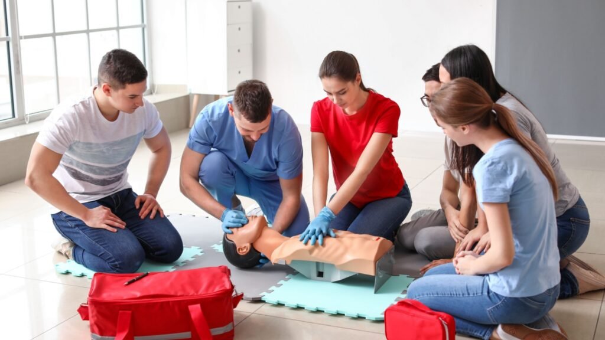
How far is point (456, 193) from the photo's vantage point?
2736mm

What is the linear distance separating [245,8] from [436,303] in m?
3.71

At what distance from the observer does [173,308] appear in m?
2.01

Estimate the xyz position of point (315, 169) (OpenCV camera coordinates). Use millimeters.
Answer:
(50, -3, 2678)

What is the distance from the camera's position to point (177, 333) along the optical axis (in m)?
2.02

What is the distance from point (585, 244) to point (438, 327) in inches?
48.4

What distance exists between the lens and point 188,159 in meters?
2.78

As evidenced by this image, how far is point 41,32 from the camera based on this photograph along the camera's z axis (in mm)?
4488

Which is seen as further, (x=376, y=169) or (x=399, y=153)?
(x=399, y=153)

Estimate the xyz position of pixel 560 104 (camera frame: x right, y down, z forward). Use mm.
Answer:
(1723, -440, 4750)

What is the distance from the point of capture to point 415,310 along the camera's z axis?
6.51ft

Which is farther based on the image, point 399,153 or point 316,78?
point 316,78

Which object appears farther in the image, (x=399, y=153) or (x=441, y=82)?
(x=399, y=153)

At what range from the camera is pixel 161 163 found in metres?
2.86

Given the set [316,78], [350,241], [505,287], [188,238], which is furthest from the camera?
[316,78]

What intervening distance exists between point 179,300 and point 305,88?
12.0 ft

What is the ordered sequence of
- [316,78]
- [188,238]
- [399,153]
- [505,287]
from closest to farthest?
[505,287]
[188,238]
[399,153]
[316,78]

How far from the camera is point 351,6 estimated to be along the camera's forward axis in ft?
17.1

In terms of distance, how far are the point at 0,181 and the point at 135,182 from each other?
73 centimetres

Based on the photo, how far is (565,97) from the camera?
4727 mm

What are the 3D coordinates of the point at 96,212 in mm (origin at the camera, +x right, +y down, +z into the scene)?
(-754, 154, 2596)

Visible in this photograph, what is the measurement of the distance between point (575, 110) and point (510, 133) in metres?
3.11

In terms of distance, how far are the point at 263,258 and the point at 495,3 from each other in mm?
2900
